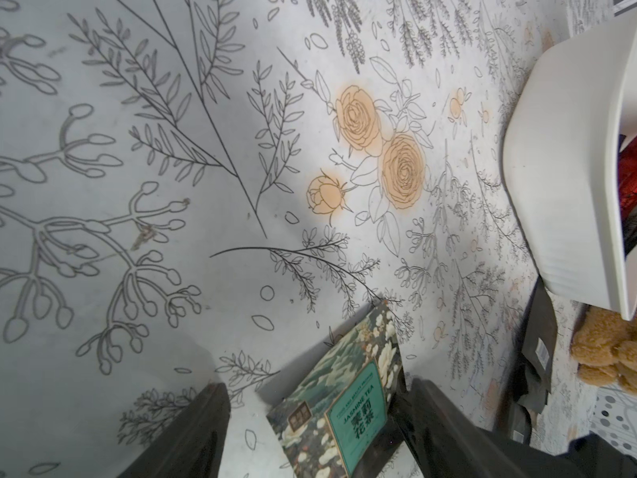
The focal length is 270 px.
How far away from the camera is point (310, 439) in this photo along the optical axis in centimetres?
11.7

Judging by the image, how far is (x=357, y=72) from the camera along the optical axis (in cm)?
12.8

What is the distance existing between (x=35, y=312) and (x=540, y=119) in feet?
0.925

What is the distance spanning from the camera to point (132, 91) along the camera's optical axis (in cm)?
7.9

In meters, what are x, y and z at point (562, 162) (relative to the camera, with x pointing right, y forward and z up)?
(0.165, 0.184, 0.049)

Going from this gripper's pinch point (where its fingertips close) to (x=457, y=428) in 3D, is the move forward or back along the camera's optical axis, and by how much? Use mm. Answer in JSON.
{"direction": "back", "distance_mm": 25}

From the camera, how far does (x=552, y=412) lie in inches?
14.17

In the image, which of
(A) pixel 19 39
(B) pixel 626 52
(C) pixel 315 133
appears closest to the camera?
(A) pixel 19 39

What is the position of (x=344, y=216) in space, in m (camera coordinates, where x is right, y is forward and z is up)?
(0.012, 0.130, 0.010)

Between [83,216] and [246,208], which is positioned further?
[246,208]

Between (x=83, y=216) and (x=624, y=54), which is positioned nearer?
(x=83, y=216)

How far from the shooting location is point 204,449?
0.255ft

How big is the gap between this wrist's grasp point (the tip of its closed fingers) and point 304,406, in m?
0.028

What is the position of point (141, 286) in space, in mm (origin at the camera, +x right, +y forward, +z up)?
(-56, 84, -14)

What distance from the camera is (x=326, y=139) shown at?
0.396 feet

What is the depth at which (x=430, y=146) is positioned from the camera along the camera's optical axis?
165 mm

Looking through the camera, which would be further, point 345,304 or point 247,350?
point 345,304

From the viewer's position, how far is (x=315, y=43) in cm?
11.4

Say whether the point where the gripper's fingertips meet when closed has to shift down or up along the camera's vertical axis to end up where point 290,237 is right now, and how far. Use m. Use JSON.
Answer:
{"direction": "up", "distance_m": 0.052}

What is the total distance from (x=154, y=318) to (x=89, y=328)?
16 millimetres

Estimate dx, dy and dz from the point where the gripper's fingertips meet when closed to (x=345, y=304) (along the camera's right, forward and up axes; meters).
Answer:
(0.015, 0.039, 0.021)

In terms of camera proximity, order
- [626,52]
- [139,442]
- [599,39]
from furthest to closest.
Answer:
[599,39]
[626,52]
[139,442]

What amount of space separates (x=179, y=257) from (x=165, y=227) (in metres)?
0.010

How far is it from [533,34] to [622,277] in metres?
0.206

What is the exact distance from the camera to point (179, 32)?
0.085 metres

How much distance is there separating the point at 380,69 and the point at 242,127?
0.081 meters

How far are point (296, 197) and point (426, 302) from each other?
4.45 inches
